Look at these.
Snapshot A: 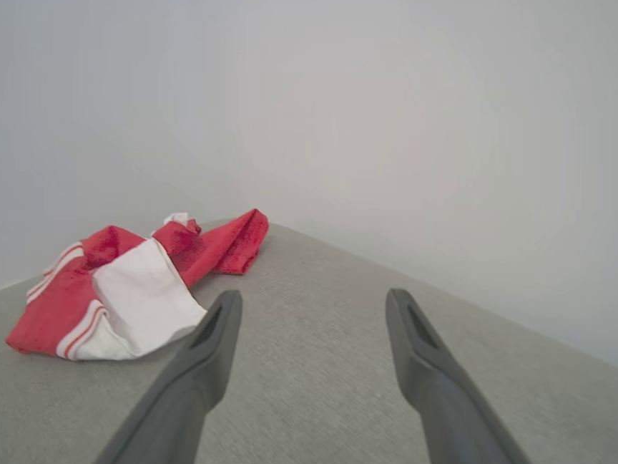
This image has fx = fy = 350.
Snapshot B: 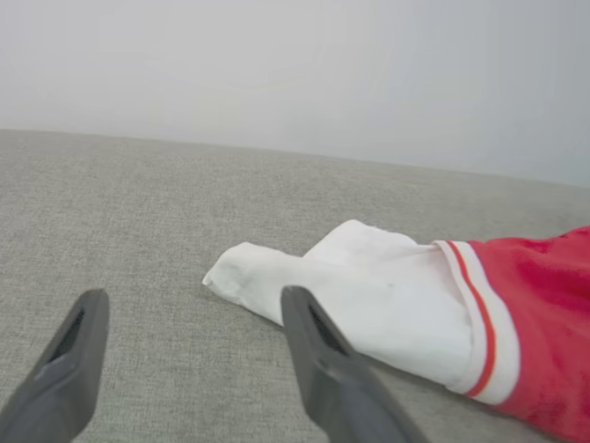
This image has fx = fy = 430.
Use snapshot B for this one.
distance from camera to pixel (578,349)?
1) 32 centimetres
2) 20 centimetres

2) 20 centimetres

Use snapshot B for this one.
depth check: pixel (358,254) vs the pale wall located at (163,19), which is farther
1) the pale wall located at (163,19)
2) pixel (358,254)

1) the pale wall located at (163,19)

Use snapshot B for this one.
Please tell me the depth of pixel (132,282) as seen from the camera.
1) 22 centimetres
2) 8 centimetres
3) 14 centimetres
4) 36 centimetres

1) 22 centimetres

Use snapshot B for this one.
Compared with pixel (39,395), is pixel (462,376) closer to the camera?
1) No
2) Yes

1) No

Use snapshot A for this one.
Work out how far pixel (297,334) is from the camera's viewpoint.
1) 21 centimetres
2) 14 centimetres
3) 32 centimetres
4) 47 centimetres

3) 32 centimetres

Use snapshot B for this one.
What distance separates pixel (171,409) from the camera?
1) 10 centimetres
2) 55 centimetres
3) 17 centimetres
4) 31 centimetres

3) 17 centimetres

